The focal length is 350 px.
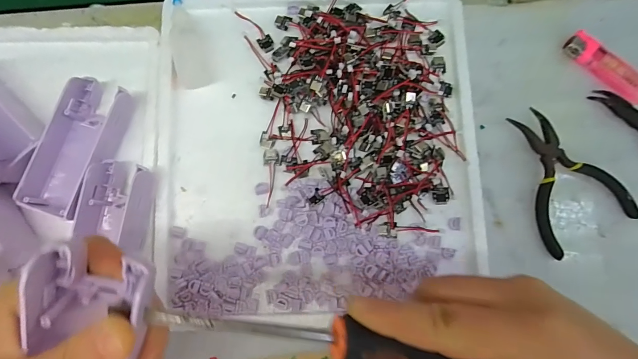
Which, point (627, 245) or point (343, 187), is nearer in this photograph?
point (343, 187)

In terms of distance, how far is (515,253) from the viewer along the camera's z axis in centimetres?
30.1

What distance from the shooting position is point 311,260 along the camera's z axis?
27.2cm

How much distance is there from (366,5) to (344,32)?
0.040 m

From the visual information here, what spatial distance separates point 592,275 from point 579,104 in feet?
0.473

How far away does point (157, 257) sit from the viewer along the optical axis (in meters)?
0.261

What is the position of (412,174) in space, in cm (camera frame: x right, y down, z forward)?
(7.3, -0.4, 28.1)

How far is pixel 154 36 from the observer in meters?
0.285

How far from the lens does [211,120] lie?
0.285 m

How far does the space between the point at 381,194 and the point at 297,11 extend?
0.561ft

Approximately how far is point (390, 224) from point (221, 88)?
0.177 metres

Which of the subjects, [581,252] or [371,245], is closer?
[371,245]

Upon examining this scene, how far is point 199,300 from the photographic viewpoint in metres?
0.262

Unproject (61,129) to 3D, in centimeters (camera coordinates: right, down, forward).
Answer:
(-20.3, -4.0, 26.1)

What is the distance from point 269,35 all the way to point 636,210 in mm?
334

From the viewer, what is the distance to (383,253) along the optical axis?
0.894ft

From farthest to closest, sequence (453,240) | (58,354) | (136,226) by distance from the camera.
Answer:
(453,240) → (136,226) → (58,354)

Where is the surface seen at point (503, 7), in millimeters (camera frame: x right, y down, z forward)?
(167, -157, 328)

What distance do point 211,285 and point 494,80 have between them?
297 millimetres

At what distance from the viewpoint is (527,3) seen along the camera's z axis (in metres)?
0.326

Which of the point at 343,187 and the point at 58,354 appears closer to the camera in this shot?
the point at 58,354

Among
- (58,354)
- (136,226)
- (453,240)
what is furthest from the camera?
(453,240)

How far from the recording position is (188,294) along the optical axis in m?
0.262
